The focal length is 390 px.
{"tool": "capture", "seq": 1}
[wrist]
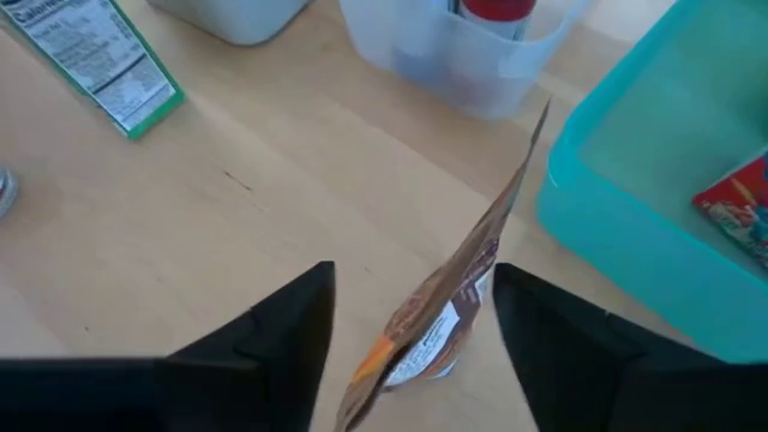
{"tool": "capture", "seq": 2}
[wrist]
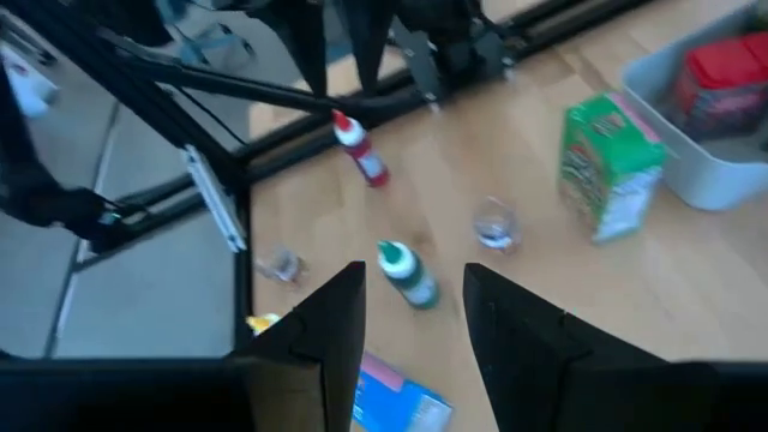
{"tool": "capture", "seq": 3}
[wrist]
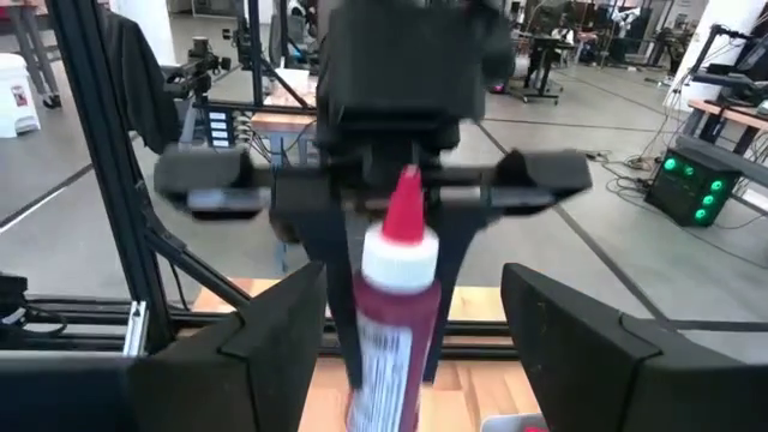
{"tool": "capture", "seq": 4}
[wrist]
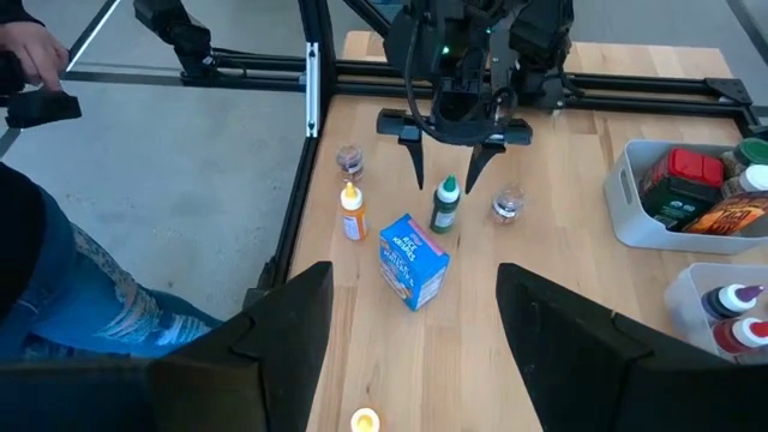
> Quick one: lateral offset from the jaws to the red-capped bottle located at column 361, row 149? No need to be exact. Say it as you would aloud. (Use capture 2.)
left by thirty-five millimetres
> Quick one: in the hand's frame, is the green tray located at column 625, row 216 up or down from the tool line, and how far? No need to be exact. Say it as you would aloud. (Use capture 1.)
up by five millimetres
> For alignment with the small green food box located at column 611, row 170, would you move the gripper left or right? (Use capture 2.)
right
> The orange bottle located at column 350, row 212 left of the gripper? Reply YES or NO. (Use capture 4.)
YES
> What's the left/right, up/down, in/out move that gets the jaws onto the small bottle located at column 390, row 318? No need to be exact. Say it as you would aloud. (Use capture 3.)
left by eight millimetres; down by twenty-seven millimetres; forward by nineteen millimetres
